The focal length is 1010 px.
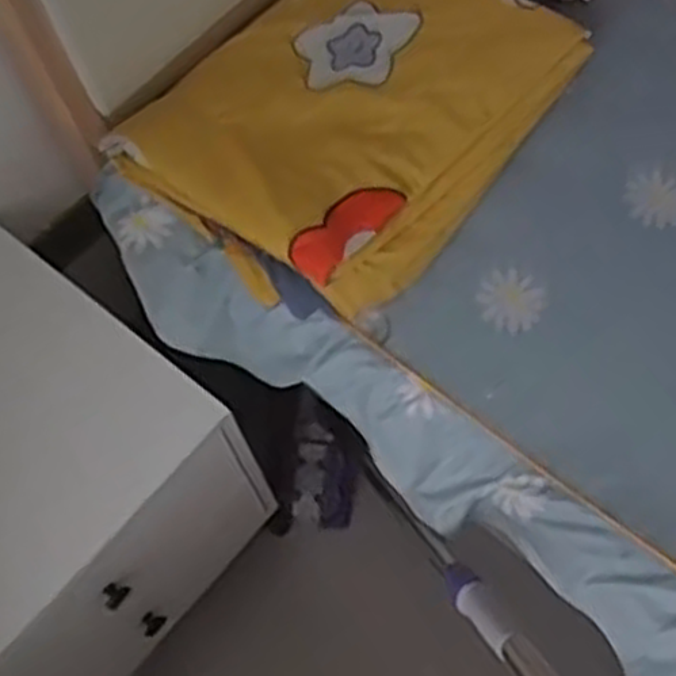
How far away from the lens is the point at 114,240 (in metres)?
1.138

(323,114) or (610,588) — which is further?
(323,114)

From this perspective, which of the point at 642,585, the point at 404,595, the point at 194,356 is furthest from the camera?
the point at 404,595

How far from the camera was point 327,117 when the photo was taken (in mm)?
1060

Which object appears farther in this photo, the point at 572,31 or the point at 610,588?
the point at 572,31

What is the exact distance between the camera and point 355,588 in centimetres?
182.7

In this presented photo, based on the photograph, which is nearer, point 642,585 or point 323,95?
point 642,585

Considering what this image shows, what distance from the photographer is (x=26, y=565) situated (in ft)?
3.589

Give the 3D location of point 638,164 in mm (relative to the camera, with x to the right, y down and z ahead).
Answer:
(326, -188, 1085)

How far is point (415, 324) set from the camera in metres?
1.028

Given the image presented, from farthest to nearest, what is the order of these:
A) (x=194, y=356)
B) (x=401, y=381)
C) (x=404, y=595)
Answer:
(x=404, y=595) → (x=194, y=356) → (x=401, y=381)

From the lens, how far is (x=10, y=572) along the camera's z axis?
1.090m

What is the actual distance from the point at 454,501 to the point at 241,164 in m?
0.397

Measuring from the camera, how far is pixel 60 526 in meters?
1.114

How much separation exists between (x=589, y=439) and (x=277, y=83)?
1.648 feet

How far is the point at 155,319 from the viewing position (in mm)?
1105

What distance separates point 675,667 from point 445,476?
0.870ft

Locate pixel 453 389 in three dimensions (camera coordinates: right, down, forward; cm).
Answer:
(11.2, 5.0, 98.6)

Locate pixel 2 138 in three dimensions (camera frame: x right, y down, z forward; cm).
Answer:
(-40.7, -24.2, 123.5)

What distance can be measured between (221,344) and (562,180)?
0.410 metres

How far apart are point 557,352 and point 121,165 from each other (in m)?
0.502

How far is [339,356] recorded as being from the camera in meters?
1.030

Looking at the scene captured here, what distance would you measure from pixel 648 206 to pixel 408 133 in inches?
10.48
